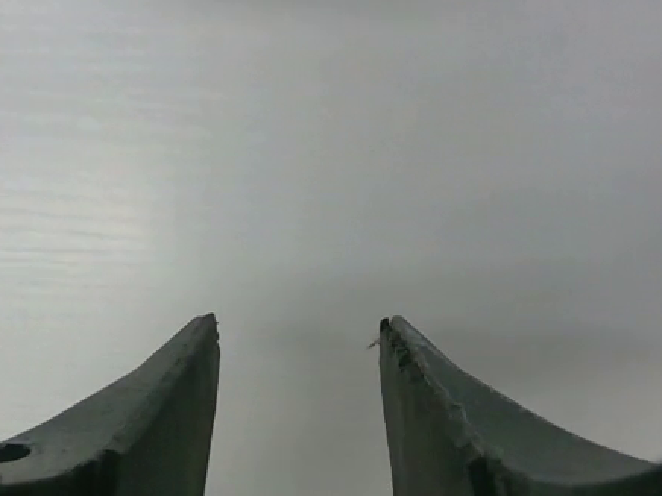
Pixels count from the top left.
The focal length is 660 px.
Input: How far is the spot at (x=11, y=46) from me, looking through this camera, in m? No need to be exact. Number only.
Output: 0.20
Input: does the spot at (x=512, y=103) sit further than 0.12 metres away from the lens
Yes or no?
Output: Yes
Input: Range to the spot at (x=556, y=420), in m? No need to be exact. Number only.
Output: 0.25
Input: Please determine how far apart the spot at (x=234, y=386) and the spot at (x=56, y=204) are. Report lengths in m. No need to be exact. Number only.
Output: 0.09
Input: distance the spot at (x=515, y=61) and the spot at (x=11, y=46)
Report lengths in m. No need to be exact. Number only.
Output: 0.16
Input: Looking at this photo, what's the depth of the spot at (x=515, y=61), in m? No need to be exact. Number only.
Output: 0.22
